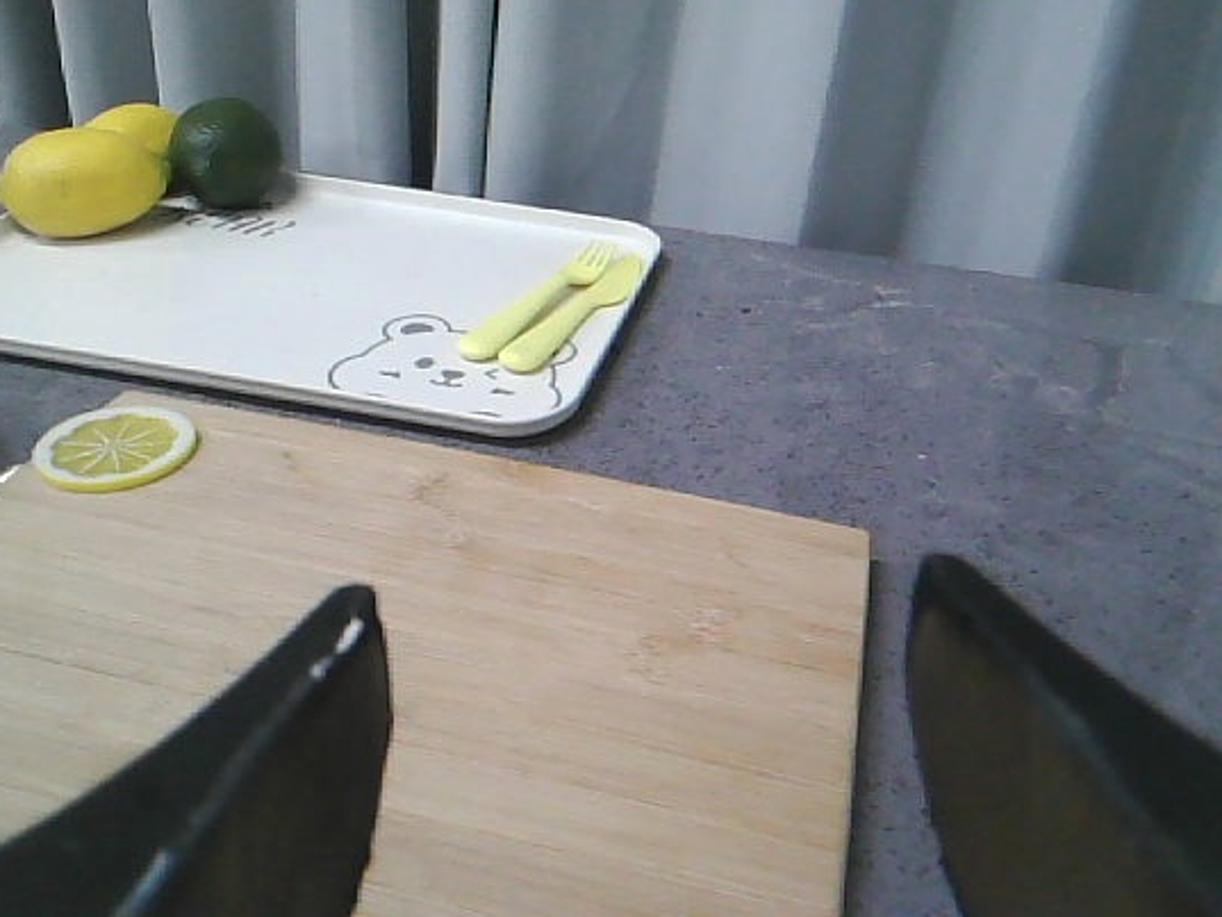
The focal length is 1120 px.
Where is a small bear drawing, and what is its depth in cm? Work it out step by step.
Location: (417, 367)
Edge pixels: (366, 348), (557, 389)
Apparent size = √((557 - 366)² + (389 - 348)²) = 195 px
Real size ≈ 10.3 cm
Distance from the camera = focal length × real size / apparent size = 1120 × 10.3 / 195 = 59.2 cm
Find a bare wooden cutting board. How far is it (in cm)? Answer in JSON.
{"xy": [629, 658], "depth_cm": 36.7}
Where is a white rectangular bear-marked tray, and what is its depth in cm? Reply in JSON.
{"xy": [335, 294], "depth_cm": 62.8}
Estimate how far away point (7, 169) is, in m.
0.640
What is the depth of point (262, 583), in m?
0.389
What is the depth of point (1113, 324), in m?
0.673
